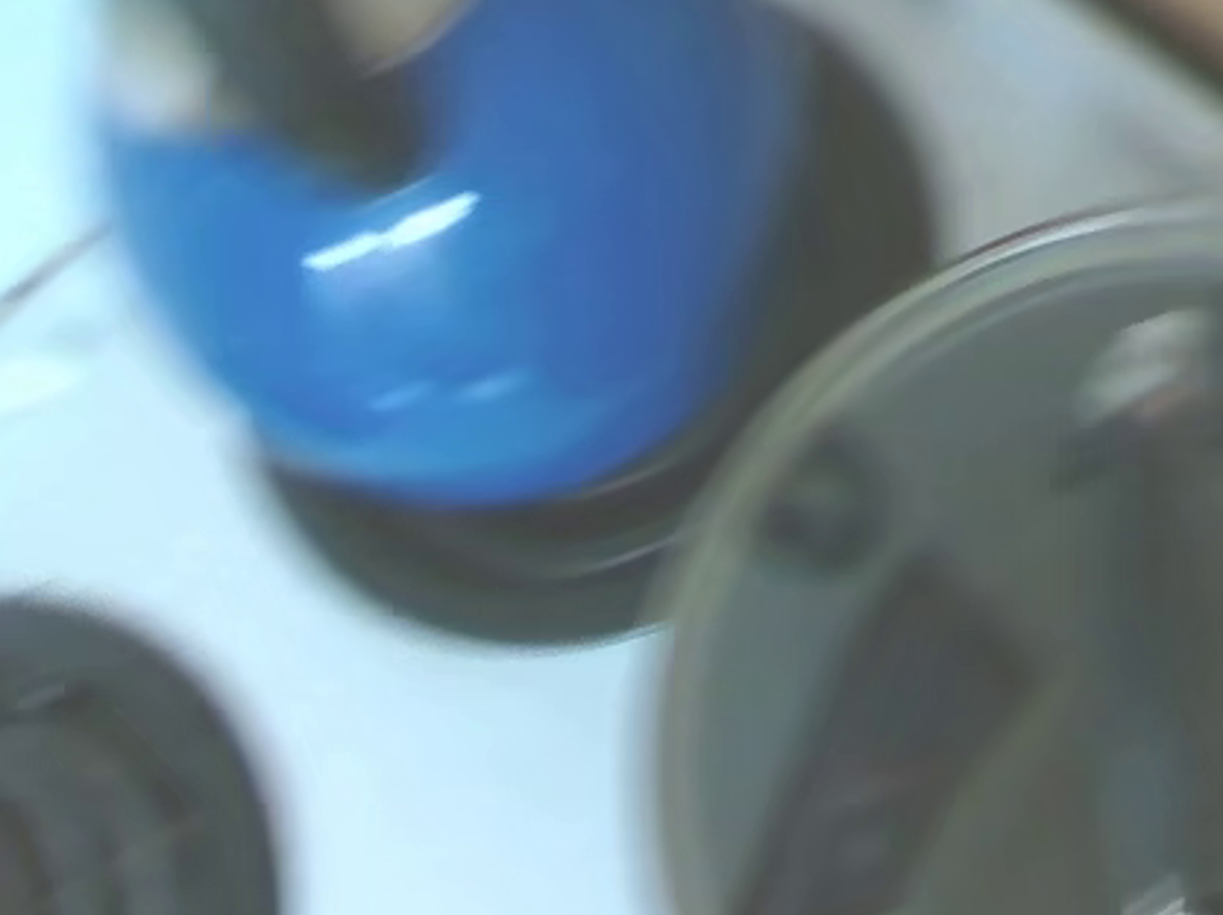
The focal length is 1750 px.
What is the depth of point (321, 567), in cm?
45.0
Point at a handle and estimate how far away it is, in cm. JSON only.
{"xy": [294, 63], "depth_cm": 29.6}
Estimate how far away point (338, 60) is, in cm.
30.2
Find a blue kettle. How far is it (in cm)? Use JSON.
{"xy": [453, 127], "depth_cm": 32.8}
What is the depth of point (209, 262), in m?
0.34
